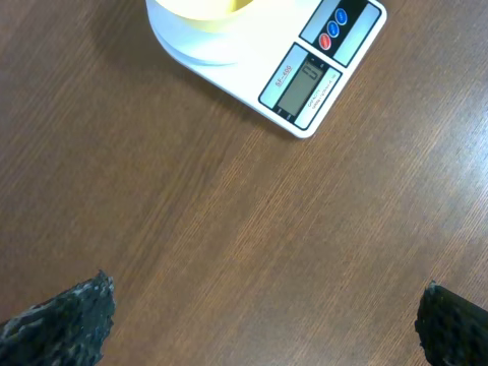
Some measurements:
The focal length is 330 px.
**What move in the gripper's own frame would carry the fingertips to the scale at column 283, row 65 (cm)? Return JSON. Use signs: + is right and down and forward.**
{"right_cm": 1.2, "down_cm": -3.5, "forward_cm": 26.1}

